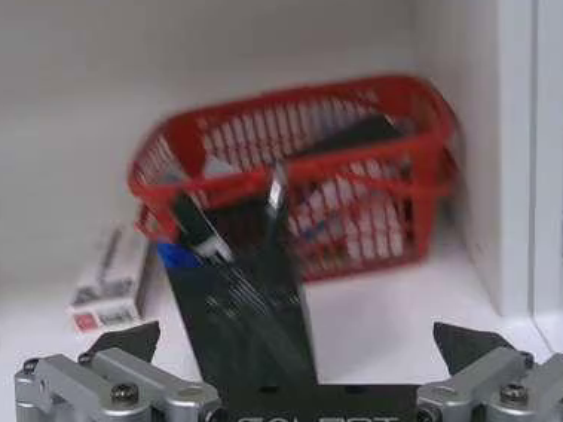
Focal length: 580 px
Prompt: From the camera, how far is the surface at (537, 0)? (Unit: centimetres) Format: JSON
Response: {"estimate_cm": 27.7}

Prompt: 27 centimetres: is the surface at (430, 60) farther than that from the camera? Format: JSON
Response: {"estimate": true}

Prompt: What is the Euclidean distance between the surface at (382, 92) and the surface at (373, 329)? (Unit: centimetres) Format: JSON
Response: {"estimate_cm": 22.1}

